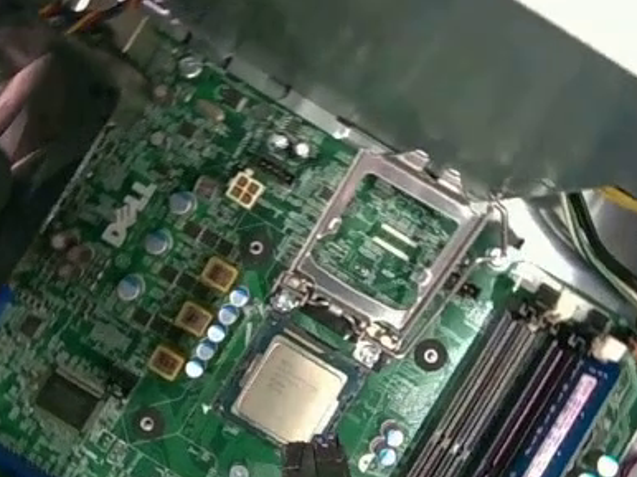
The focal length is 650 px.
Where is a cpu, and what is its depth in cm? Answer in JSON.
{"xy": [292, 387], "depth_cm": 23.2}
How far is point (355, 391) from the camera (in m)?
0.24
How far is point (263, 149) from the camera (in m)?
0.24
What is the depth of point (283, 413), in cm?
23.2
